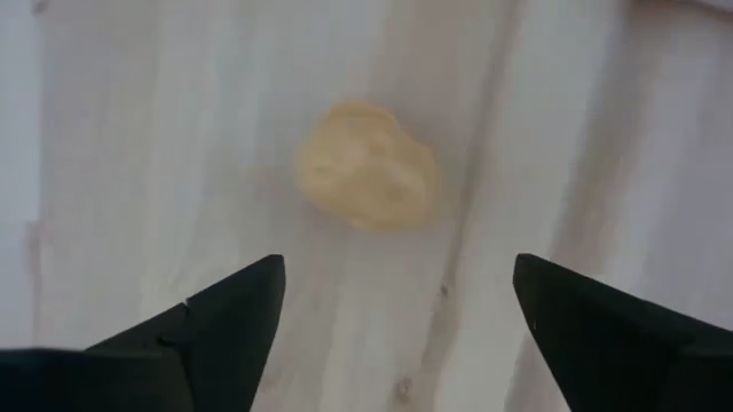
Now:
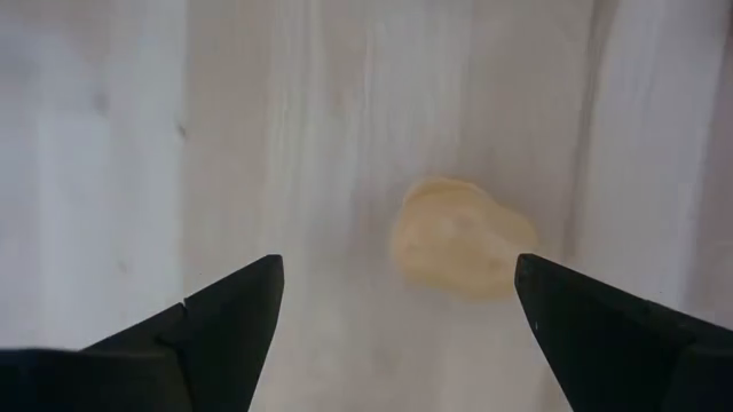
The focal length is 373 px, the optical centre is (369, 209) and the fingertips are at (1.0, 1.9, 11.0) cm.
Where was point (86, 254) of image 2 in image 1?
out of view
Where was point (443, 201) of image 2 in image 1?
[354, 128]
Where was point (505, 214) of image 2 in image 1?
[413, 146]
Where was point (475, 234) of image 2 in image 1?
[384, 162]
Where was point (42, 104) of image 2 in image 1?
out of view
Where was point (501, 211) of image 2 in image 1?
[409, 142]
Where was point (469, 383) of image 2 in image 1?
[364, 314]
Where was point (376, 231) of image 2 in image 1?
[282, 159]
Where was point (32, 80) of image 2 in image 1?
out of view
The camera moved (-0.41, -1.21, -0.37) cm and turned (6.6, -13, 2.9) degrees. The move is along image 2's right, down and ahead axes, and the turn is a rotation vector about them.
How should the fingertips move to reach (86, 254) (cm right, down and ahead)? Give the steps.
Same point in image 1: out of view, so can't triangulate
Depth by eye ≈ 20.8 cm
Right of the camera ≈ -16.0 cm
Down from the camera ≈ 2.5 cm
Offset = (right, down, depth) - fingertips = (-16.0, 2.5, 20.8) - (1.0, 1.9, 11.0) = (-17.0, 0.6, 9.8) cm
Would closing now pinch that exact spot? no
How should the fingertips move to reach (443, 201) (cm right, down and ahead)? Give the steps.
Same point in image 1: (354, 128)
Lens distortion: small
With the camera's turn undone = (354, 128) rotated by (-6.6, 13, -2.9) degrees = (436, 170)
Shift in y = 170 - 201 = -31 px
Pixels from centre = 170 - 209 = -39 px
Depth = (focal length × move down - pixels from centre × move ahead) / shift = (373 × (-1.21) - (-39) × (-0.37)) / (-31) = (-451.33 - 14.43) / (-31) = -465.76 / (-31) = 15.0 cm
Right of the camera = (x - centre x) × depth / focal length = (443 - 369) × 15.0 / 373 = 3.0 cm
Down from the camera = (y - centre y) × depth / focal length = (201 - 209) × 15.0 / 373 = -0.3 cm
Offset = (right, down, depth) - fingertips = (3.0, -0.3, 15.0) - (1.0, 1.9, 11.0) = (2.0, -2.2, 4.0) cm
Would closing now pinch that exact spot? no
